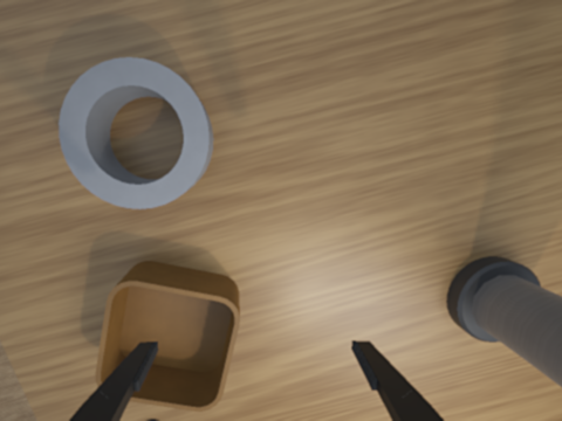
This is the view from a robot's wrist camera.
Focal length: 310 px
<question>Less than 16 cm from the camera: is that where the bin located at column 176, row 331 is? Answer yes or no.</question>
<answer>no</answer>
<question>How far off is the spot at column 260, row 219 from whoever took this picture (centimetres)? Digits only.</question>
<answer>30.9</answer>
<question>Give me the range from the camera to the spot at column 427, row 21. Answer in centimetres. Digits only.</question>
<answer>29.9</answer>
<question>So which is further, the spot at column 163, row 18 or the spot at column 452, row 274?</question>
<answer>spot at column 452, row 274</answer>
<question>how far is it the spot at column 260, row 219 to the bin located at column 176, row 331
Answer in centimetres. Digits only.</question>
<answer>14.7</answer>
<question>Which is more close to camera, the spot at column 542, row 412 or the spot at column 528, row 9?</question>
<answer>spot at column 528, row 9</answer>
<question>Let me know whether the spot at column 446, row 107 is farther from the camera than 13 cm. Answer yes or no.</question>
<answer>yes</answer>
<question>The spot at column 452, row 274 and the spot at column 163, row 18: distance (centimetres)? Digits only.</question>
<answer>38.0</answer>
